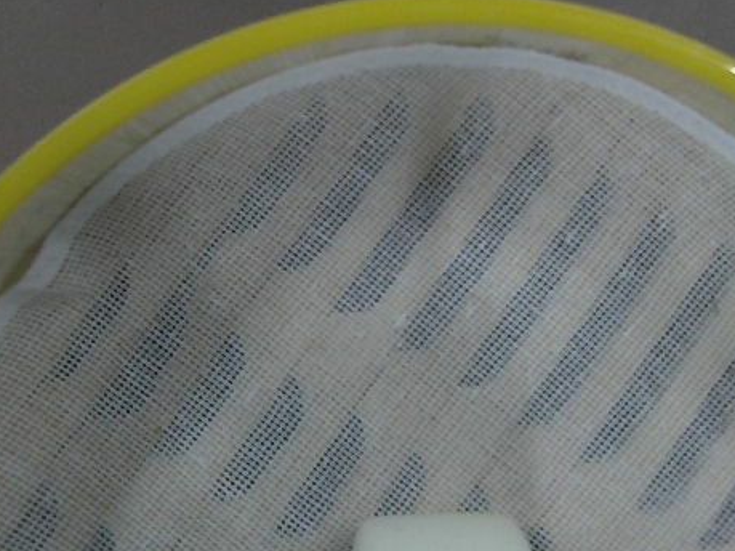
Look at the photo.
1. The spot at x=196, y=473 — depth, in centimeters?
Approx. 16.2 cm
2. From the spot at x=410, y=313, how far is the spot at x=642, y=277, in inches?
Approx. 2.0 in
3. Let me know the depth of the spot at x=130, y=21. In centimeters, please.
Approx. 18.8 cm
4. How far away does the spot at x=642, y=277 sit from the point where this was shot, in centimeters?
Approx. 16.4 cm
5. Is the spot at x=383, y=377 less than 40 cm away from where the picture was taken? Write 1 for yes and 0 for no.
1
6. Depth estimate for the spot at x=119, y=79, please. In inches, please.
Approx. 7.4 in
